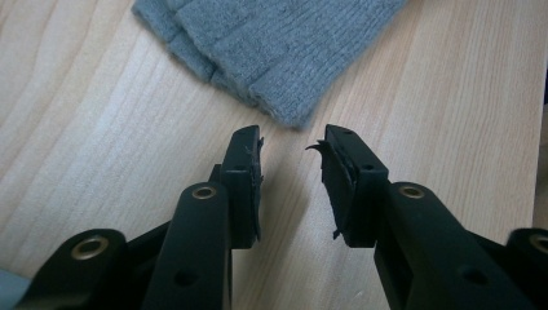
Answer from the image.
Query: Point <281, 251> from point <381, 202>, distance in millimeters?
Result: 51 mm.
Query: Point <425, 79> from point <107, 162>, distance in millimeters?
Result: 157 mm.
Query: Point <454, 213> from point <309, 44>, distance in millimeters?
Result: 103 mm.
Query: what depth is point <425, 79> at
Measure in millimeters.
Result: 147 mm.
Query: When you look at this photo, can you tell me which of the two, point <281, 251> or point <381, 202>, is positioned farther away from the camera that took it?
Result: Point <281, 251>.
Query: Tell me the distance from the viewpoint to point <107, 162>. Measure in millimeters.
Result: 112 mm.
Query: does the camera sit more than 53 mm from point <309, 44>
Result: Yes.
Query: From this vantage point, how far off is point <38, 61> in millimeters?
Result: 119 mm.
